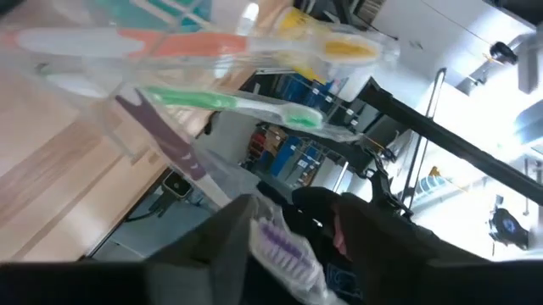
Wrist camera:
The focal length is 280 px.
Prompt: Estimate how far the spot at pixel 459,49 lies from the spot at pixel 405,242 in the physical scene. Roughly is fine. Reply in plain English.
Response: I get 5.26 meters.

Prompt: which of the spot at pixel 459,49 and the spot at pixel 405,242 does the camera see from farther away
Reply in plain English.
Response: The spot at pixel 459,49 is further.

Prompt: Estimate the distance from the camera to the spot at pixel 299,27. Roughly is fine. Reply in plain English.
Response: 0.53 meters from the camera.

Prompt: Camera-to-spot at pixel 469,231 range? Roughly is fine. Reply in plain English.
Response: 2.75 meters.

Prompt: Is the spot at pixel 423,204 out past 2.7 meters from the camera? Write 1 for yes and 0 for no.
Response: 1

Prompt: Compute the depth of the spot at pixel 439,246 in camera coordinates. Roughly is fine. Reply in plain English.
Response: The camera is 0.06 meters from the spot at pixel 439,246.

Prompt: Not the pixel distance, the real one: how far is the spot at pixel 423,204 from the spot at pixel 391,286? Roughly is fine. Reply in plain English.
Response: roughly 4.13 meters

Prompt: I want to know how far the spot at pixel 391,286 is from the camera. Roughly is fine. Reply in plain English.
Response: About 0.07 meters.

